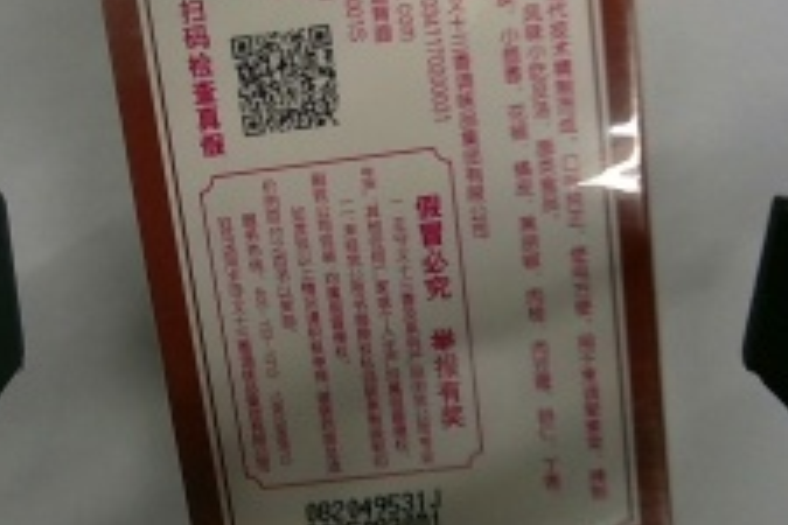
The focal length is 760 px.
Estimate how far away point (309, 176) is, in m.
0.087
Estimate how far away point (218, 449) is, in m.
0.091
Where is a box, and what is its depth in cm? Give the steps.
Pixel: (355, 106)
Edges: (135, 185), (638, 146)
Apparent size = √((638 - 135)² + (185 - 146)²) = 505 px
Actual size ≈ 5.7 cm
Distance from the camera = focal length · actual size / apparent size = 760 · 5.7 / 505 = 8.6 cm
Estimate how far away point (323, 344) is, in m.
0.089
